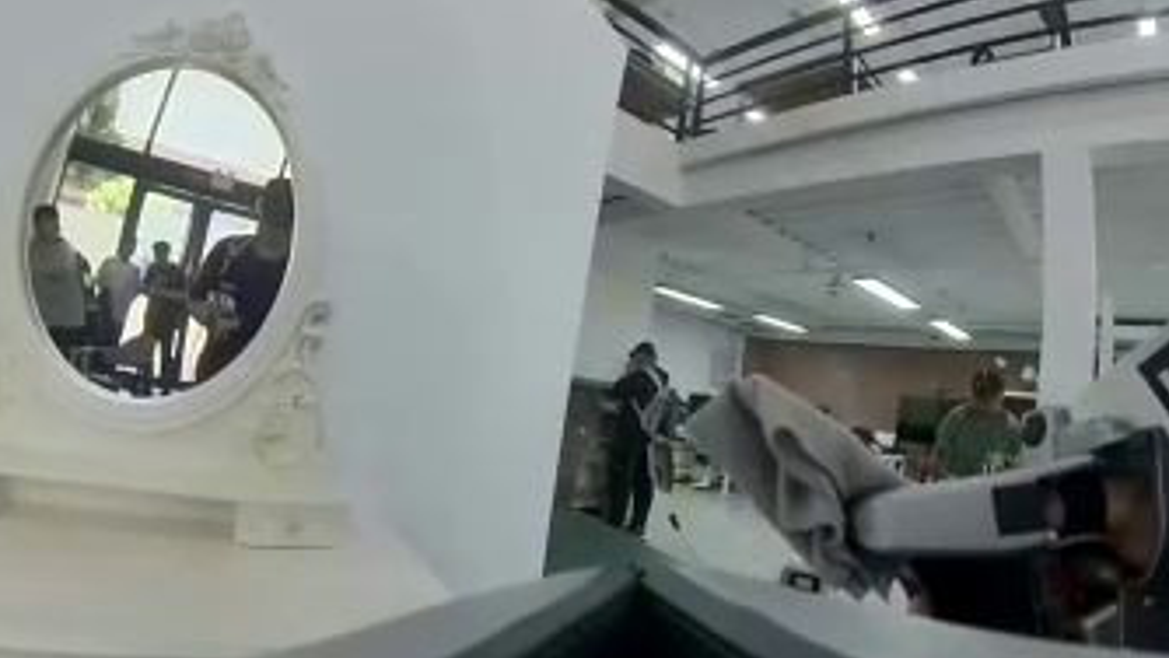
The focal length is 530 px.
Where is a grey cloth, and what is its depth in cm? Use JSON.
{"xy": [799, 467], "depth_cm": 19.6}
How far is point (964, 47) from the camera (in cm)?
245.4
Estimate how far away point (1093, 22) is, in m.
2.069
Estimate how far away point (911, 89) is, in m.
2.467
